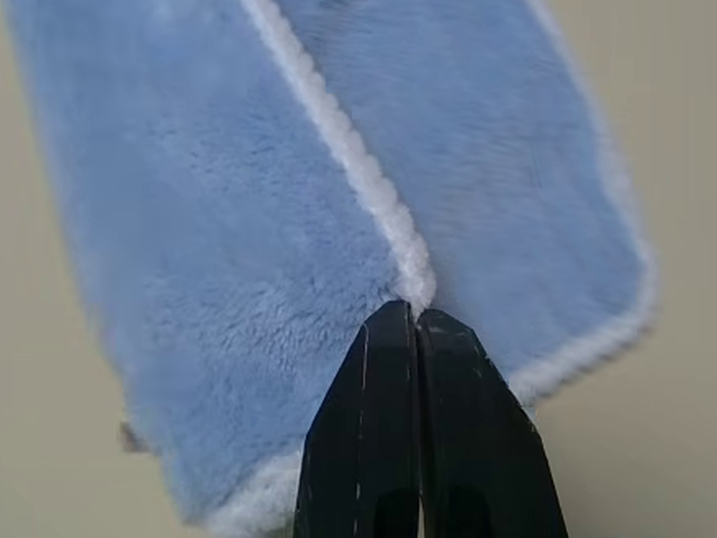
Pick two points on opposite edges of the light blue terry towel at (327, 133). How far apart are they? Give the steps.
Actual size ≈ 15.1 cm
Endpoints: (68, 233), (560, 45)
Size in the image = √((560 - 68)² + (233 - 45)²) = 527 px
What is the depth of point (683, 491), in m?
0.161
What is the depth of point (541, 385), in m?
0.160
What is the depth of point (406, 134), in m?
0.166
